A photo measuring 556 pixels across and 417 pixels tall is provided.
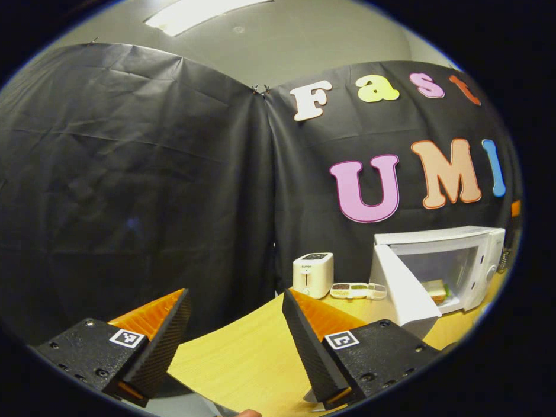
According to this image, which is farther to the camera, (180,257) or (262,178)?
(262,178)

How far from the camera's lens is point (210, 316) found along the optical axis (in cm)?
53.6

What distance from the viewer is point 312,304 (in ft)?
0.375

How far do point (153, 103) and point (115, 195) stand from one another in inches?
15.95

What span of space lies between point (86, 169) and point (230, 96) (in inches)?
32.00

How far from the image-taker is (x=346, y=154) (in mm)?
794

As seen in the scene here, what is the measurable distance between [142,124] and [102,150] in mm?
172

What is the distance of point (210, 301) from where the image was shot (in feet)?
1.810

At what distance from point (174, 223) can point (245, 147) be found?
1.742 ft

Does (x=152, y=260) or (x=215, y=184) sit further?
(x=215, y=184)

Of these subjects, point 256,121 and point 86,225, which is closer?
point 86,225

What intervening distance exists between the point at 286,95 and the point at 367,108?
0.544 m

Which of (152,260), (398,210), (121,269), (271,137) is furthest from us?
(271,137)

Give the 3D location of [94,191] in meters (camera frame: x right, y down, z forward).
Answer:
(-0.461, -0.055, 0.311)

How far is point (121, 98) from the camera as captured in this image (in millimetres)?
364

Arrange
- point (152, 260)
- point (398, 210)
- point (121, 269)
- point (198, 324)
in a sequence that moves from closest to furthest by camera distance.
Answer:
point (121, 269), point (152, 260), point (198, 324), point (398, 210)

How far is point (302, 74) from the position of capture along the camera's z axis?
3.239 feet

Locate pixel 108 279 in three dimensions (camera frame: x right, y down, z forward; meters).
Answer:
(-0.421, 0.216, 0.306)

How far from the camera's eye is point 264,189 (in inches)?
35.65

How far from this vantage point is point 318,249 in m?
0.850

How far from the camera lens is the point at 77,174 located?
0.881ft

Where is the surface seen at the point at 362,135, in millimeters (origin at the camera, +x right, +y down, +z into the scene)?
(401, -368, 748)

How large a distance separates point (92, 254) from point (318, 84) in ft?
4.441
